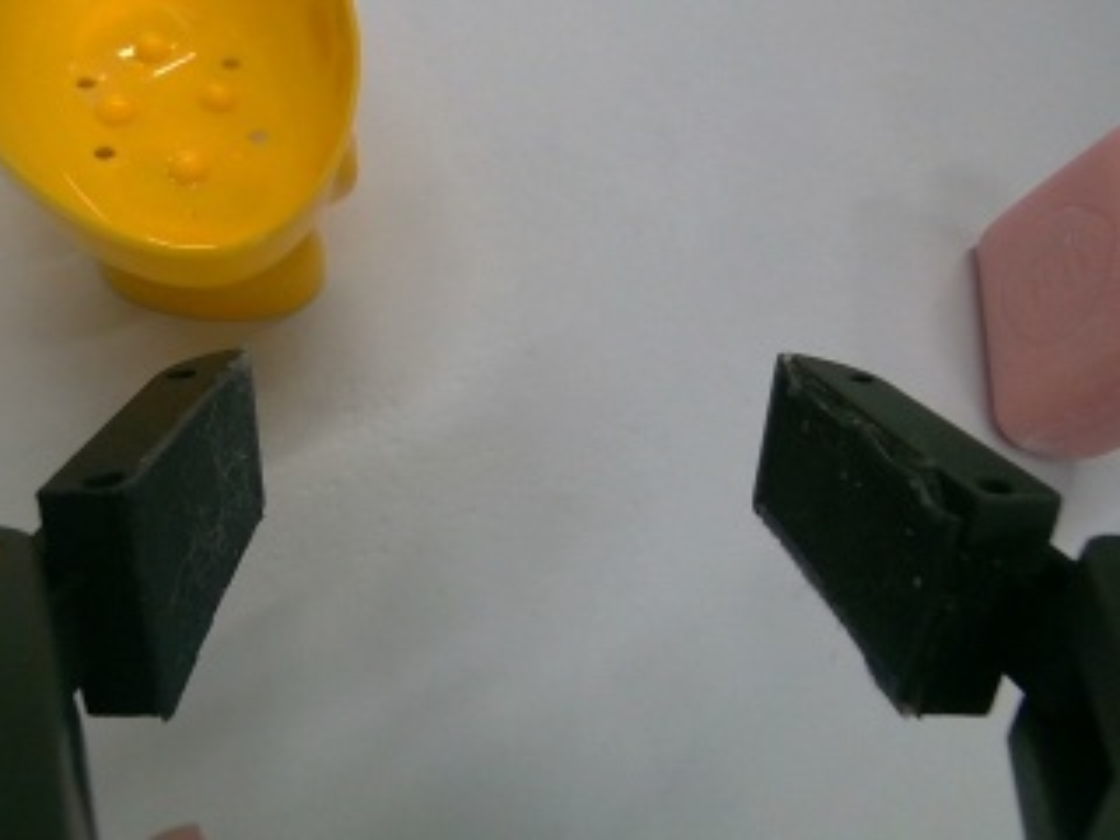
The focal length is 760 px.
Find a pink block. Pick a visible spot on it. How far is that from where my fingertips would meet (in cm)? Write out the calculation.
Where the fingertips would meet: at (530, 433), depth ~ 11.2 cm
Pink block: at (1093, 292), depth ~ 18.1 cm
Forward = object depth - fingertip depth = 18.1 - 11.2 = 6.9 cm
Right of the fingertips ~ 14.2 cm
Down from the fingertips ~ -3.3 cm
Distance = sqrt(forward**2 + right**2 + down**2) = sqrt(6.9**2 + 14.2**2 + (-3.3)**2) = 16.1 cm
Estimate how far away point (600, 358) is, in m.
0.187
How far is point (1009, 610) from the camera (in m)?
0.074
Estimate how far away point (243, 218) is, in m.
0.154
